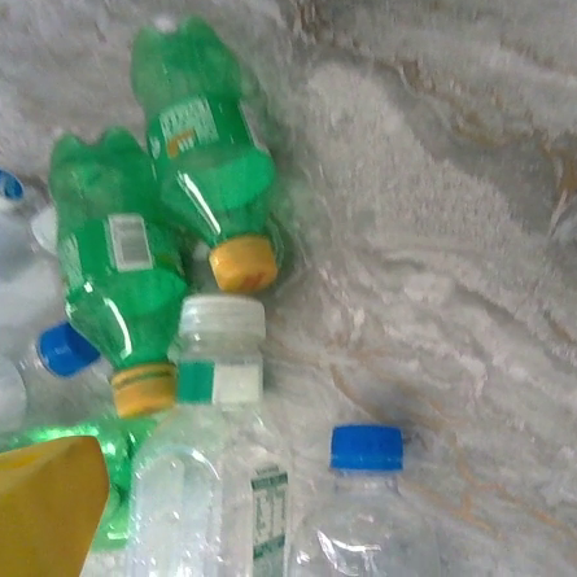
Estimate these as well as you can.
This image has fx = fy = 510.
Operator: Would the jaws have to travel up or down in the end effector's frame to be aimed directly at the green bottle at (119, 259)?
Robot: down
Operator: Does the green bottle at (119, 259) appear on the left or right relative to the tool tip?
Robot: left
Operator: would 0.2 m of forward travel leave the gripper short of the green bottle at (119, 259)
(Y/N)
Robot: N
